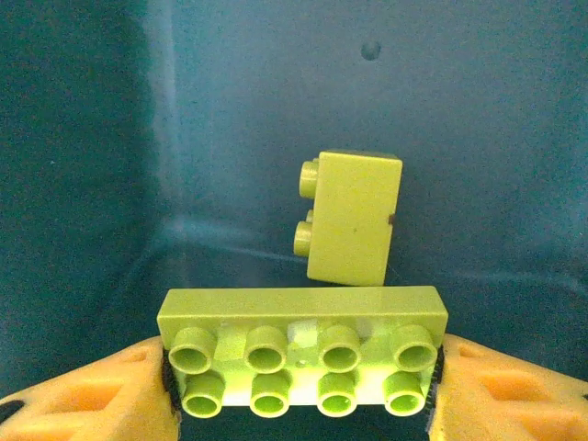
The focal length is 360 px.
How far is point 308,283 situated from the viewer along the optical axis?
4.86 inches

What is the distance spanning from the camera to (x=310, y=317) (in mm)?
77

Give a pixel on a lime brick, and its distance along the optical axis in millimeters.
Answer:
[301, 318], 78 millimeters

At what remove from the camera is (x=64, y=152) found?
0.09 metres

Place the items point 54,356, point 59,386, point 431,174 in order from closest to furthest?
point 59,386
point 54,356
point 431,174

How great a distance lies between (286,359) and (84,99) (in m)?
0.08

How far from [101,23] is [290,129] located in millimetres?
59

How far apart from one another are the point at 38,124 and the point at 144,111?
1.38 inches

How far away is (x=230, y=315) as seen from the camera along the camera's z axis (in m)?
0.08

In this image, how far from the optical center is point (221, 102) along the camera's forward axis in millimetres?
116

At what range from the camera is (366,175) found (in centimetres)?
8.3

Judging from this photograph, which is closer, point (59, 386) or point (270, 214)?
point (59, 386)

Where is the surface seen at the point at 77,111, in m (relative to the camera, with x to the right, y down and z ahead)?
(-0.056, -0.028, 0.092)

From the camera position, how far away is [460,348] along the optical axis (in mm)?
82

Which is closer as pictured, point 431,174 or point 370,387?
point 370,387

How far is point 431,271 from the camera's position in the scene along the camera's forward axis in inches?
4.53

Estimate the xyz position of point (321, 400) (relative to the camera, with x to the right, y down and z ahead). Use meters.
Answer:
(0.006, 0.042, 0.083)

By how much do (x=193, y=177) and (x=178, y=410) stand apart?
0.235 feet
